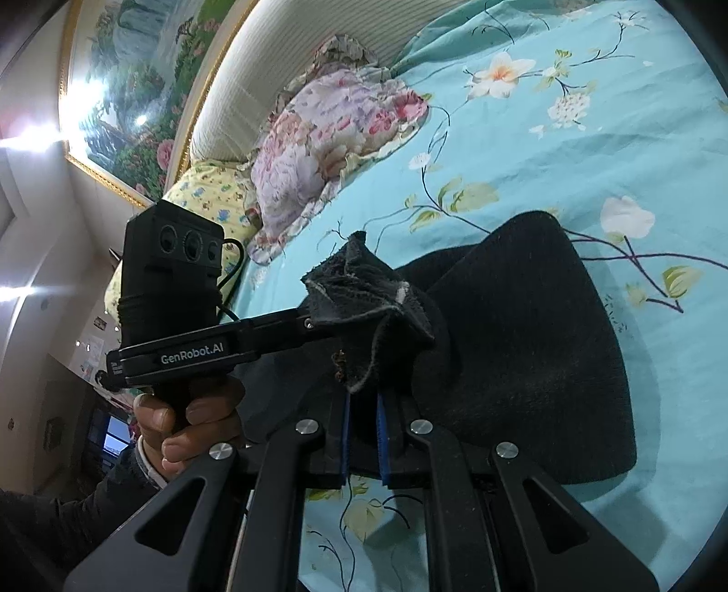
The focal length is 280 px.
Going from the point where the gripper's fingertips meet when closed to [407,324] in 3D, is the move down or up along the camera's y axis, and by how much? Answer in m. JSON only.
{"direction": "up", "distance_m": 0.028}

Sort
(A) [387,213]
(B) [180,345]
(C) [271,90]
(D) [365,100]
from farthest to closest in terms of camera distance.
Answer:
(C) [271,90]
(D) [365,100]
(A) [387,213]
(B) [180,345]

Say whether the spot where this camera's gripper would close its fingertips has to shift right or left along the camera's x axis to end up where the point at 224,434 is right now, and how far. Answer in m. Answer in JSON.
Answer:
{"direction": "left", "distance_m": 0.084}

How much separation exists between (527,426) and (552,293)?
57 millimetres

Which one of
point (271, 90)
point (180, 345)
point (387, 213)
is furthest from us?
point (271, 90)

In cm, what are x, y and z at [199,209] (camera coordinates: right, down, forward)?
(-40.5, -22.9, 59.4)

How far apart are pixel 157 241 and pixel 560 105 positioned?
31.1 centimetres

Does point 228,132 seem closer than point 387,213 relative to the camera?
No

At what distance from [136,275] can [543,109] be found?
1.065ft

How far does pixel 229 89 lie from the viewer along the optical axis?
1.475ft

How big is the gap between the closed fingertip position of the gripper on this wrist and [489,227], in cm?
12.4

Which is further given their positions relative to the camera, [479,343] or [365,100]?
[365,100]

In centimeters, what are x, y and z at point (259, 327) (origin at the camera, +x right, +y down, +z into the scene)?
(-4.6, 1.2, 12.2)

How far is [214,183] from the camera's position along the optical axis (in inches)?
24.48

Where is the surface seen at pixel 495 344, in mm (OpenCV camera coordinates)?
(58, 19, 110)

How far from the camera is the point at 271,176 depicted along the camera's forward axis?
51.1 centimetres

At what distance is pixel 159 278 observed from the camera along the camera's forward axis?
132 millimetres

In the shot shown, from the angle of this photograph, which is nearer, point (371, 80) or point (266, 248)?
point (371, 80)

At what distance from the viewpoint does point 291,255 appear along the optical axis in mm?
466

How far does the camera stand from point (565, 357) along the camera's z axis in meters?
0.09

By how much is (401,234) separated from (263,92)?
1.644ft

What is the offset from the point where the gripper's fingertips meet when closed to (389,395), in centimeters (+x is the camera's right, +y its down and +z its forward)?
(0.9, -0.2, -3.1)

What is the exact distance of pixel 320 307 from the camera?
0.349ft

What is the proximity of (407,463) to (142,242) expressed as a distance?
0.17 meters

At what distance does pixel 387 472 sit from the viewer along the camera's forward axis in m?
0.07

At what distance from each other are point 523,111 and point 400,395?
265mm

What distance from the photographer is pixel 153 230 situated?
123 mm
